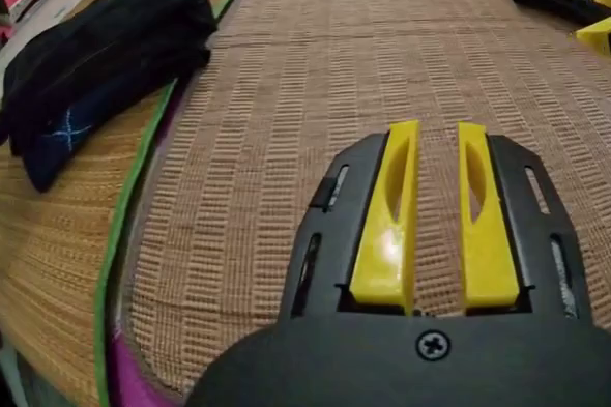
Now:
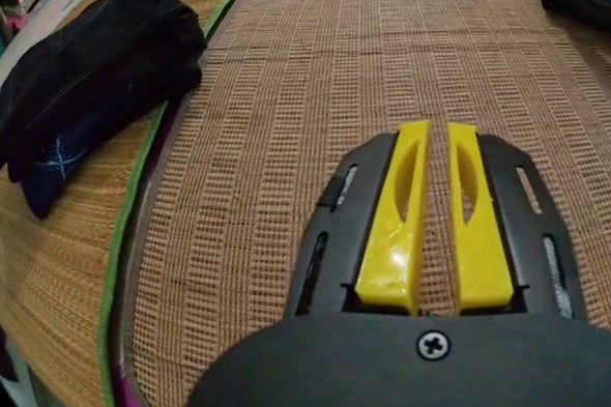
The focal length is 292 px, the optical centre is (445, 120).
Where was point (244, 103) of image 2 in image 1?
[251, 77]
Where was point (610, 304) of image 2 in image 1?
[589, 230]
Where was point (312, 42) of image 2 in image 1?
[310, 30]
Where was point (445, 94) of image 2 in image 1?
[431, 70]
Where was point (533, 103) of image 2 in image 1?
[506, 73]
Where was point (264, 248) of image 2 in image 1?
[272, 189]
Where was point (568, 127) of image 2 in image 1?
[537, 91]
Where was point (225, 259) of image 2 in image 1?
[234, 203]
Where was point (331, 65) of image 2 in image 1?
[329, 47]
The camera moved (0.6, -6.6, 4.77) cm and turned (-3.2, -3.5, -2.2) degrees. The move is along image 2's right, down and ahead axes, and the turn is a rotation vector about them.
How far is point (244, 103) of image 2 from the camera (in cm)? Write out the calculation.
Same point in image 1: (251, 77)
Lens distortion: too large to triangulate
Depth ~ 30.7 cm
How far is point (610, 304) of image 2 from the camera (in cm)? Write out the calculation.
Same point in image 1: (589, 230)
Lens distortion: too large to triangulate
Depth ~ 20.9 cm
